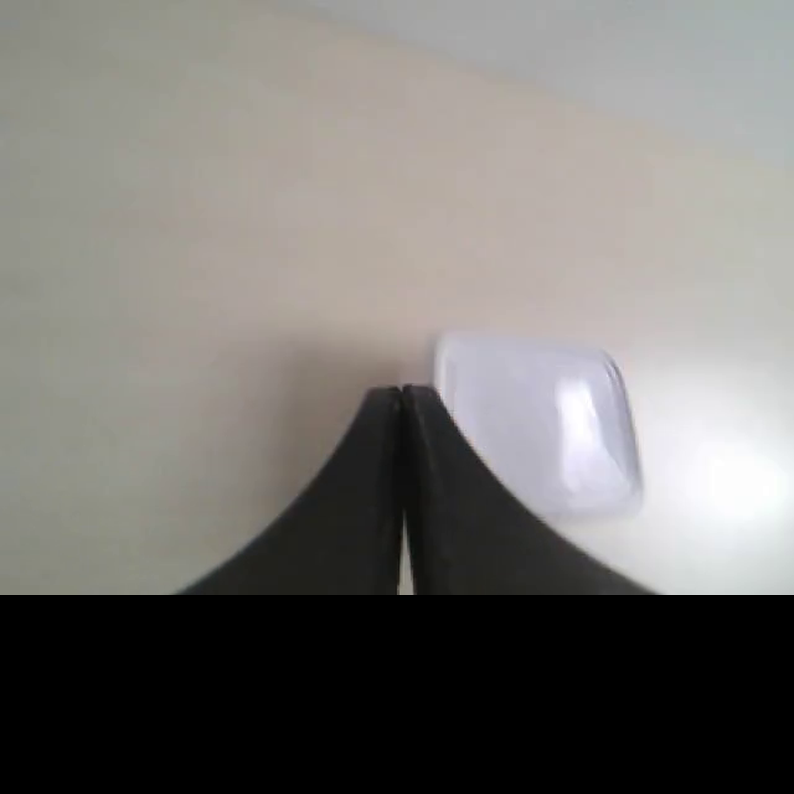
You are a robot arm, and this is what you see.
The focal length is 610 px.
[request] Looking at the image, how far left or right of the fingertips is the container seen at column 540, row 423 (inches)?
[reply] Right 4.8 in.
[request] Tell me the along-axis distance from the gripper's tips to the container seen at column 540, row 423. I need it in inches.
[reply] 13.3 in.
